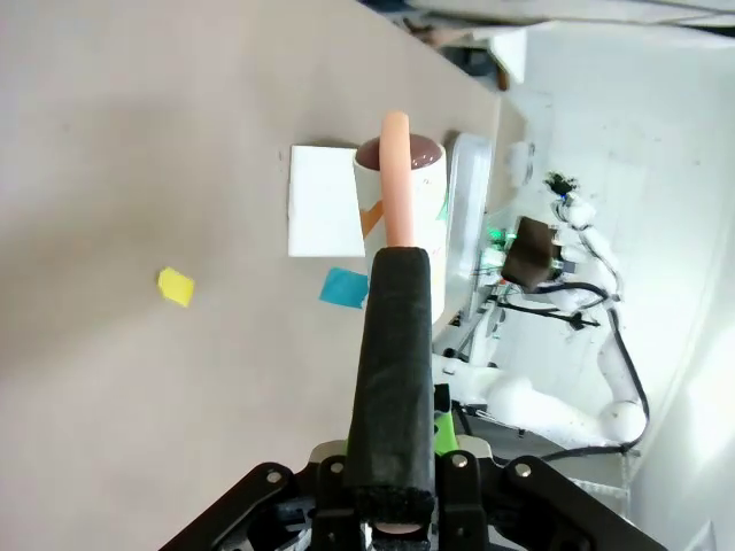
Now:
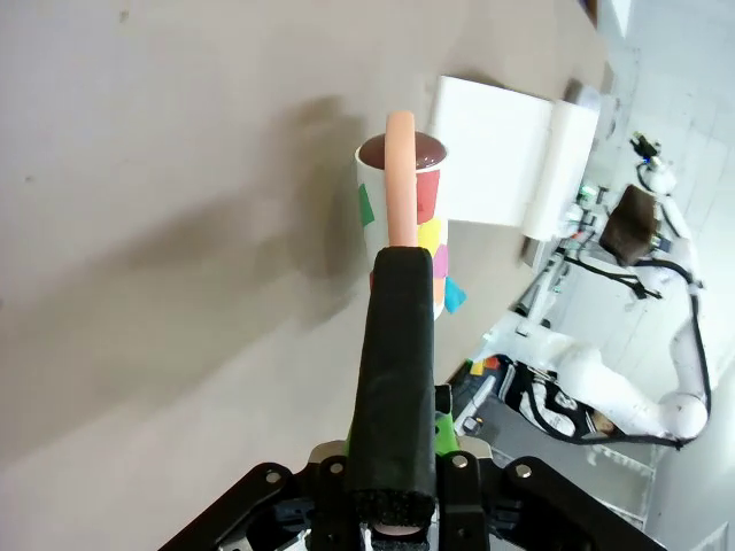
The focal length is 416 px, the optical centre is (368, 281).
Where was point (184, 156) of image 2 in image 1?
[106, 209]
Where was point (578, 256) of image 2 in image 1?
[507, 299]
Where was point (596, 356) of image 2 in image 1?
[526, 383]
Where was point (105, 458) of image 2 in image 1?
[56, 425]
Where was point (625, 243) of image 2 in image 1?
[525, 271]
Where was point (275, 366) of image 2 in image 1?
[182, 369]
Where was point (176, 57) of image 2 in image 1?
[99, 148]
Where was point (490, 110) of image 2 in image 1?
[335, 164]
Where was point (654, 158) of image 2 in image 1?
[569, 194]
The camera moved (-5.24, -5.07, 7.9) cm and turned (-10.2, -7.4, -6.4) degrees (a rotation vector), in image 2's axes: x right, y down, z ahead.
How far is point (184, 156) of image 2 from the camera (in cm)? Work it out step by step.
In image 1: (106, 209)
Lens distortion: too large to triangulate
Depth ≈ 13.6 cm
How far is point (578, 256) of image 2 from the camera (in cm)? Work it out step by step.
In image 1: (507, 299)
Lens distortion: too large to triangulate
Depth ≈ 244.3 cm
